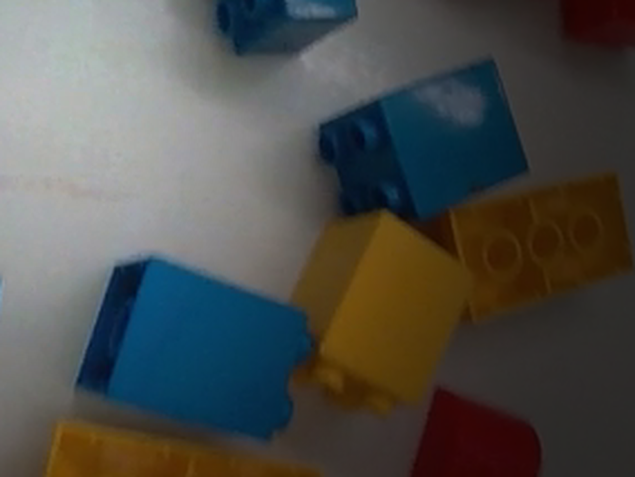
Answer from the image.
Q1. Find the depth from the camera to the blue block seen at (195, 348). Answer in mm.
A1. About 188 mm.

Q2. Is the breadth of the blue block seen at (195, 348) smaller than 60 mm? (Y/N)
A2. Y.

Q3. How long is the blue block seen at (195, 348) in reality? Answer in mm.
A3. About 46 mm.

